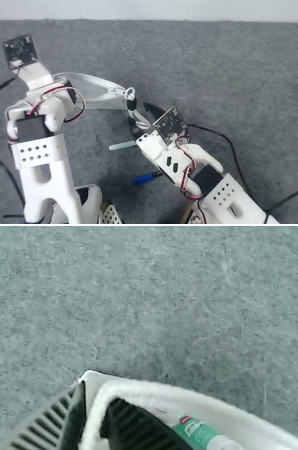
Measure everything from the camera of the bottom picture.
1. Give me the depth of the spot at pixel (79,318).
31.4 centimetres
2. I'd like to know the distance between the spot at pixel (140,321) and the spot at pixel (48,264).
10.5 centimetres
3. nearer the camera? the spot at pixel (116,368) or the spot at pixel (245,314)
the spot at pixel (116,368)
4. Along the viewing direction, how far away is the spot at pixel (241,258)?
37.6 centimetres
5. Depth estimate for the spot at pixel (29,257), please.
32.7 centimetres
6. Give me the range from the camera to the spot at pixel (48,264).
32.8 centimetres
